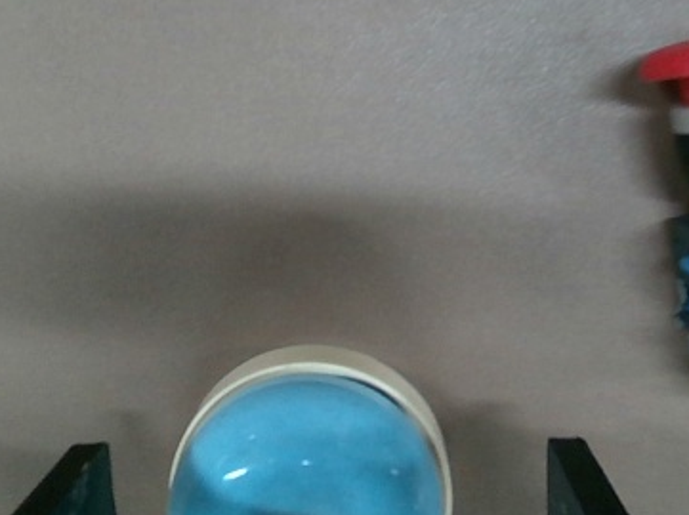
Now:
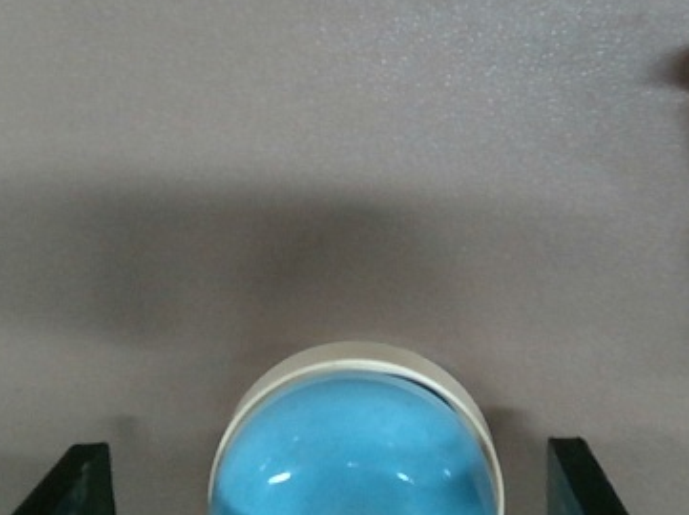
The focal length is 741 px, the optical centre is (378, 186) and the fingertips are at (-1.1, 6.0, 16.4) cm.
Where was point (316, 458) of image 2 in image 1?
[269, 456]
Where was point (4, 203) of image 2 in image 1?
out of view
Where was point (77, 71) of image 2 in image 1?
[44, 86]
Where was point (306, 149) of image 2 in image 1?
[263, 162]
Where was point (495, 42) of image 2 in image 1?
[444, 59]
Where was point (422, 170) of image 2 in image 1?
[375, 182]
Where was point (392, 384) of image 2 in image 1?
[342, 386]
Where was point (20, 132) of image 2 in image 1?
out of view
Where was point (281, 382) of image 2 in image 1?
[239, 383]
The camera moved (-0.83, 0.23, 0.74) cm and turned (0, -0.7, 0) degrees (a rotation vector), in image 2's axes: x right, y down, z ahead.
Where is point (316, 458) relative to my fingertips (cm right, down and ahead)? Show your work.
Same point in image 1: (269, 456)
Lens distortion: small
With the camera's turn undone = (269, 456) rotated by (0, 0.7, 0) degrees = (278, 456)
Parallax in x = 278 - 316 = -38 px
Pixels from centre = 278 - 378 = -100 px
Depth = (focal length * move right - pixels from centre * move ahead) / parallax = (741 * (-0.83) - (-100) * 0.74) / (-38) = (-615.03 - (-74)) / (-38) = -541.03 / (-38) = 14.2 cm
Right of the camera = (x - centre x) * depth / focal length = (316 - 378) * 14.2 / 741 = -1.2 cm
Down from the camera = (y - centre y) * depth / focal length = (458 - 186) * 14.2 / 741 = 5.2 cm
From the fingertips = (right, down, depth) - fingertips = (-1.2, 5.2, 14.2) - (-1.1, 6.0, 16.4) = (-0.1, -0.8, -2.2) cm
Would closing now pinch that exact spot? yes
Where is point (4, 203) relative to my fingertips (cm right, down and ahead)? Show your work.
Same point in image 1: out of view, so can't triangulate
Depth: about 16.2 cm
Right of the camera = (x - centre x) * depth / focal length = (4 - 378) * 16.2 / 741 = -8.2 cm
Down from the camera = (y - centre y) * depth / focal length = (203 - 186) * 16.2 / 741 = 0.4 cm
From the fingertips = (right, down, depth) - fingertips = (-8.2, 0.4, 16.2) - (-1.1, 6.0, 16.4) = (-7.1, -5.6, -0.2) cm
Would closing now pinch that exact spot? no
